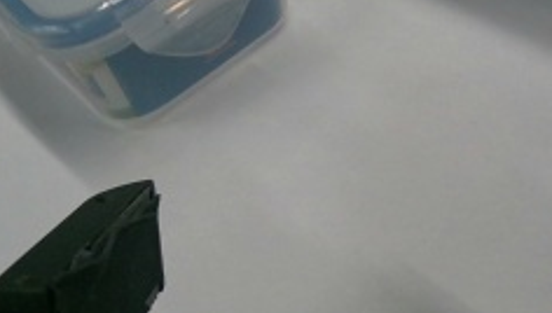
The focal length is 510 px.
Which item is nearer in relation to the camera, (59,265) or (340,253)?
(59,265)

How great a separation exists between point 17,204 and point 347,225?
0.357ft

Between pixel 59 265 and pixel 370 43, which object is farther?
pixel 370 43

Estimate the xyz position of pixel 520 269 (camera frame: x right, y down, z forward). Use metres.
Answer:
(0.067, 0.031, 0.134)

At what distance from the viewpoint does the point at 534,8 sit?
18.8 cm

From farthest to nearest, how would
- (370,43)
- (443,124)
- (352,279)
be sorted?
(370,43) > (443,124) > (352,279)

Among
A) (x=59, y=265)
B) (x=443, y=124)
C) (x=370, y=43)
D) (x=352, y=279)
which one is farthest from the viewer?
(x=370, y=43)

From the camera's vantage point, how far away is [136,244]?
84mm

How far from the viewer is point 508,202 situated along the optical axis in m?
0.15

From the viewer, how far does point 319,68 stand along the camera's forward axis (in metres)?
0.19

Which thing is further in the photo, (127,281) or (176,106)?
(176,106)

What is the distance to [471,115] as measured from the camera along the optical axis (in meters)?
0.17

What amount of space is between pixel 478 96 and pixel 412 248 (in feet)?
0.20

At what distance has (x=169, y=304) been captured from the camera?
0.14 meters

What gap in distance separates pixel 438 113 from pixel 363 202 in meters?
0.04

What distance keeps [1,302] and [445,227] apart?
11.6cm

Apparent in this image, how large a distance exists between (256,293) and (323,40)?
101mm

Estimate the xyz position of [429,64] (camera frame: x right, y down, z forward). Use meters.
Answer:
(0.055, -0.033, 0.181)

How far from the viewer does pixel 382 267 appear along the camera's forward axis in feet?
0.46

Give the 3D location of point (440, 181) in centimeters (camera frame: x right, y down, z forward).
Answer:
(5.1, 0.8, 15.3)

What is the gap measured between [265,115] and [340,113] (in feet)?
0.09

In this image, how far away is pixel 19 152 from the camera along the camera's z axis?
0.611 feet

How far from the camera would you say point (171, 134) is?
0.18m
